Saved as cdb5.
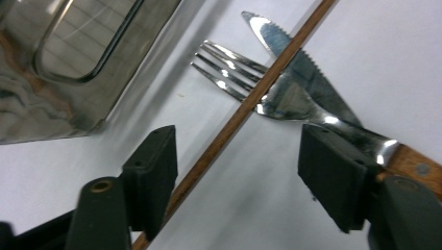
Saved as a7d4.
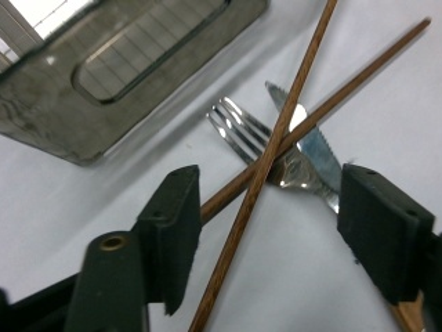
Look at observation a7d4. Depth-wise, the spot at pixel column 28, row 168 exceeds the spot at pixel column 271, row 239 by 2.8 centimetres.
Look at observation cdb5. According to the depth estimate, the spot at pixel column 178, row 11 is 12.9 centimetres from the camera.
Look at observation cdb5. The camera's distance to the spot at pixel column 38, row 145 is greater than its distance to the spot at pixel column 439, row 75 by 2.6 centimetres.
